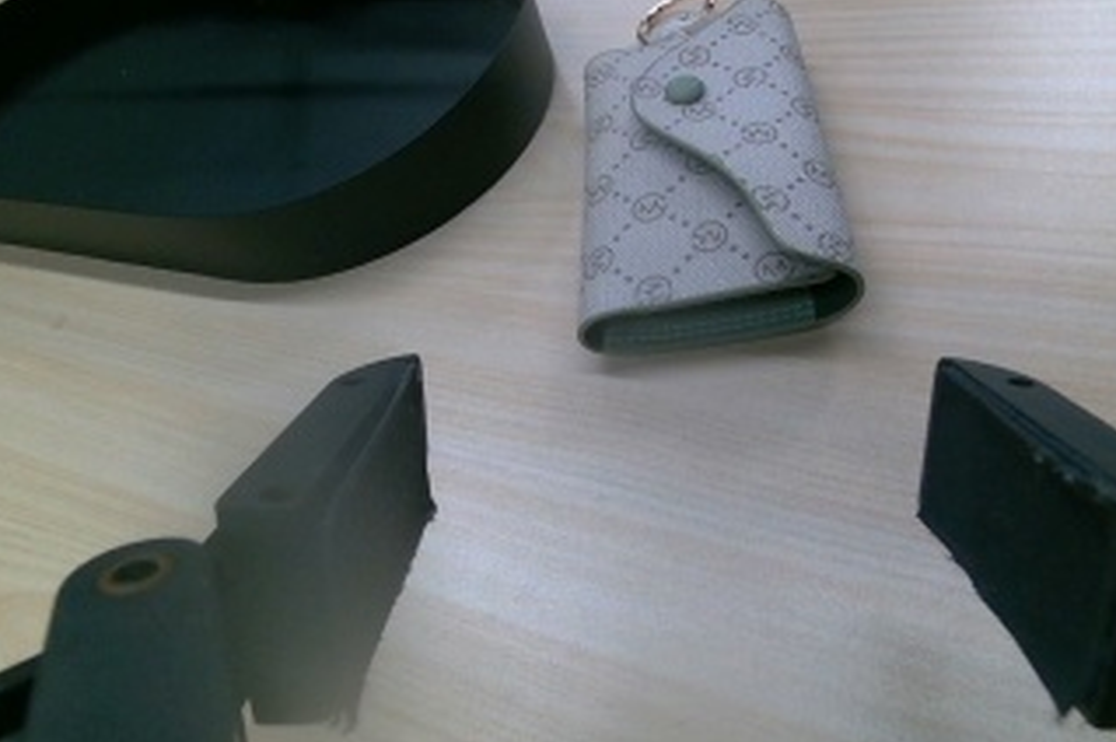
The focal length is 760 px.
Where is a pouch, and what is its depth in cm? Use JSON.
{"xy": [708, 176], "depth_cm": 18.4}
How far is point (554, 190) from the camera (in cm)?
22.9
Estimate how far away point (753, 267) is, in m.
0.17
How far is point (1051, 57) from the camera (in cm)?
21.1
